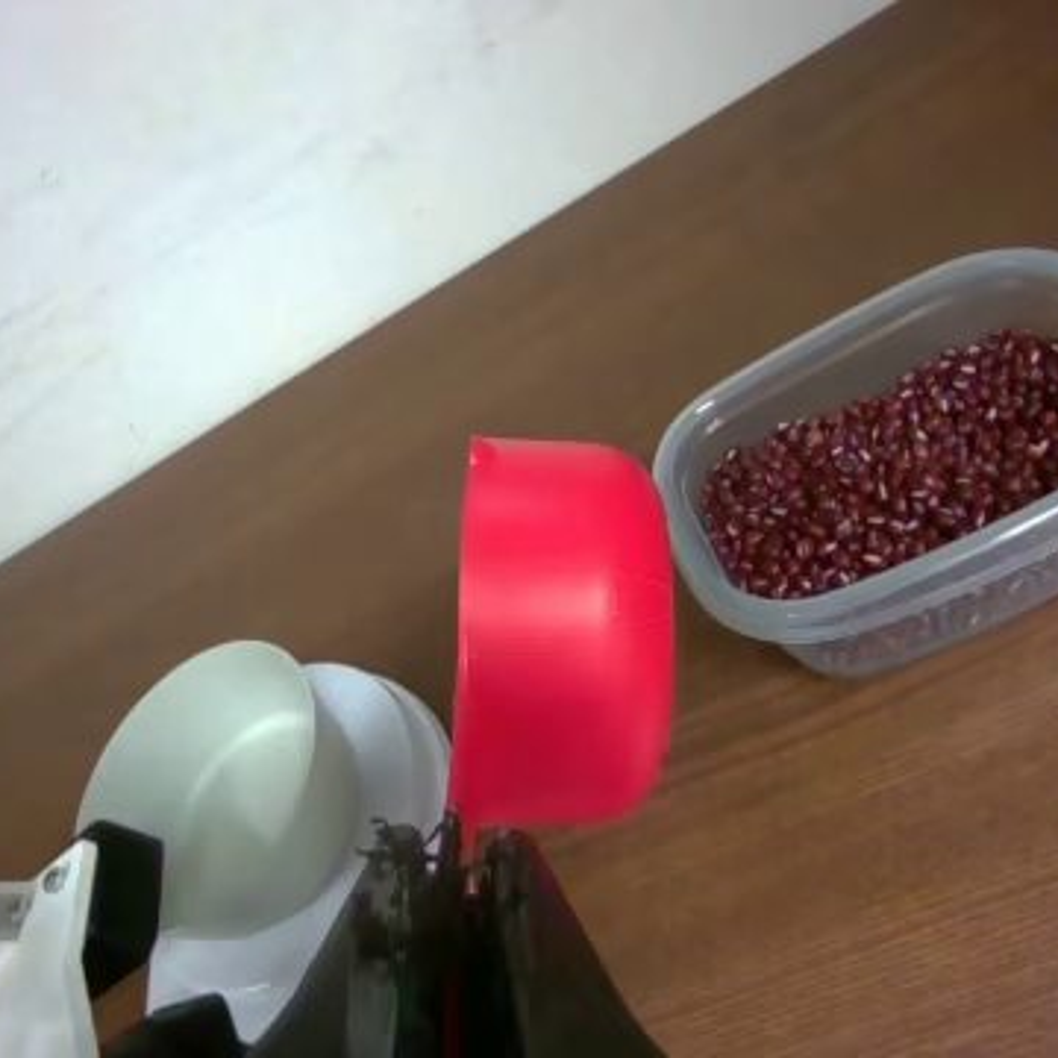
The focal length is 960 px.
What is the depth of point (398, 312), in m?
0.676
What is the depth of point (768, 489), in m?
0.343
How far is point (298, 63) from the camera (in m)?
0.557
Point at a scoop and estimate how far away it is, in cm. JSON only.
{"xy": [562, 606], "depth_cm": 9.0}
